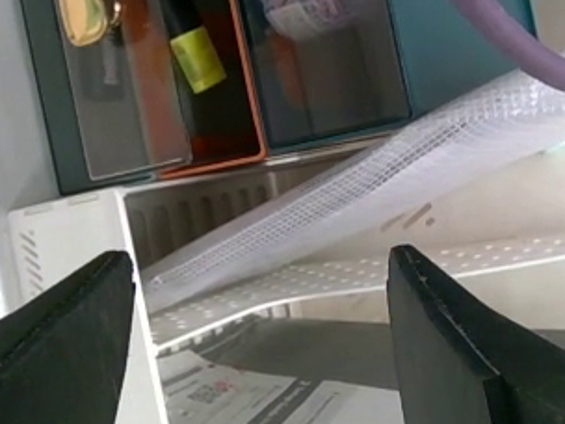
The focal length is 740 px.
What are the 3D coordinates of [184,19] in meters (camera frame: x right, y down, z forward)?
(-0.052, -0.102, 0.386)

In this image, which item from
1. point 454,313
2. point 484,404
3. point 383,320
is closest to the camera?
point 484,404

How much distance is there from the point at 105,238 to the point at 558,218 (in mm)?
290

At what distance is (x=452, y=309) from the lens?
0.107 meters

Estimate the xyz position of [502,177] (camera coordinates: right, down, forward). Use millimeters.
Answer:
(149, -23, 495)

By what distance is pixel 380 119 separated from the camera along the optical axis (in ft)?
1.018

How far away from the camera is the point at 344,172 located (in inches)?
11.91

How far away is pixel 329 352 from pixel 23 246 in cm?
20.1

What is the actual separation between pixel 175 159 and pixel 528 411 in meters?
0.322

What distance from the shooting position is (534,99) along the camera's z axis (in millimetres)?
269

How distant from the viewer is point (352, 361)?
0.459 m

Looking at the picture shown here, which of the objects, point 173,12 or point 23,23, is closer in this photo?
point 173,12

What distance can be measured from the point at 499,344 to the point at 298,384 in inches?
14.19

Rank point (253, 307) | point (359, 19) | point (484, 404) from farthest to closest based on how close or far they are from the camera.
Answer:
point (253, 307) → point (359, 19) → point (484, 404)

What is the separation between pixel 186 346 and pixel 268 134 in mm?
193

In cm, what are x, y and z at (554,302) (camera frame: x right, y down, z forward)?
(17.8, 5.8, 48.1)

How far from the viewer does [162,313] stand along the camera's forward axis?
386mm

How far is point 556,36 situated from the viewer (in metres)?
0.546

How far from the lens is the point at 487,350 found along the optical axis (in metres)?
0.091

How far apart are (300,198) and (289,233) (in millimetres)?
28

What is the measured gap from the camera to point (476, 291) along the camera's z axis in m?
0.506

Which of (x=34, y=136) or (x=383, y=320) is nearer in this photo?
(x=34, y=136)
